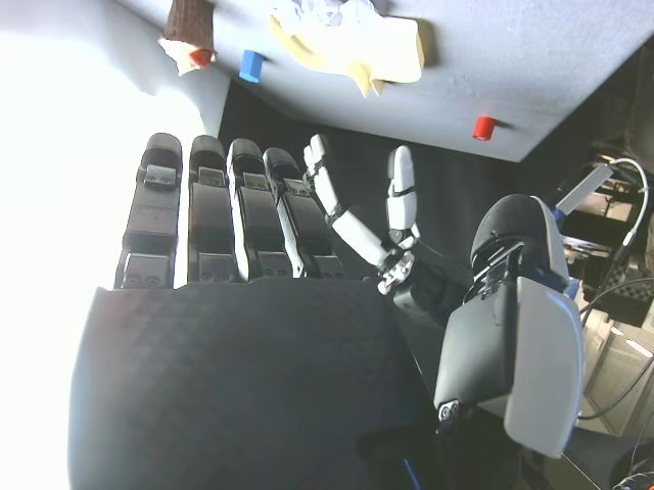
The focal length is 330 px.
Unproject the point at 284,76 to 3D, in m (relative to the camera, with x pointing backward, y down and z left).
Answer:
(-0.579, -0.338, 0.080)

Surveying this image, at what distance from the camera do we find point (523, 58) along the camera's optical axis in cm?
34.6

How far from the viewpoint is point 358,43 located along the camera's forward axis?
38.9 centimetres

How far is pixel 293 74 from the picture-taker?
1.849 ft

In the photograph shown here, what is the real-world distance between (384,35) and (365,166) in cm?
49.5

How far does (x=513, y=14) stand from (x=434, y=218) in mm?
603

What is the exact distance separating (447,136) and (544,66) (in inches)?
13.43

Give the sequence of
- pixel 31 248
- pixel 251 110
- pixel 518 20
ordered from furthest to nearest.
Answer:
pixel 251 110 → pixel 31 248 → pixel 518 20

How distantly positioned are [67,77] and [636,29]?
64.5cm

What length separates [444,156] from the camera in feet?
2.846

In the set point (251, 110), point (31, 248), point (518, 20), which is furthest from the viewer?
point (251, 110)

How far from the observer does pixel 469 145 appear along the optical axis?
708mm

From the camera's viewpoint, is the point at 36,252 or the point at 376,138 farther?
the point at 376,138

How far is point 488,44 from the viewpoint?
1.106 ft

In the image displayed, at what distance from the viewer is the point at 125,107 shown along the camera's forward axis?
0.495 m

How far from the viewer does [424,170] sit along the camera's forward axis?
2.844ft

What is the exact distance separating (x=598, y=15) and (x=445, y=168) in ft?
2.014

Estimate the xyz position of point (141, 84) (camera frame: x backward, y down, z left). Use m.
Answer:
(-0.508, -0.289, 0.302)

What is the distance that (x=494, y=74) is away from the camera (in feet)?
1.297

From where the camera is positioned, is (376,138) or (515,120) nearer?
(515,120)

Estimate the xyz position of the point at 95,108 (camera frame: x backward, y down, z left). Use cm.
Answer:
(-45.7, -22.6, 34.1)

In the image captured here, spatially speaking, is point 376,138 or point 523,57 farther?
point 376,138

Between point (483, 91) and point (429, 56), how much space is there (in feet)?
0.352
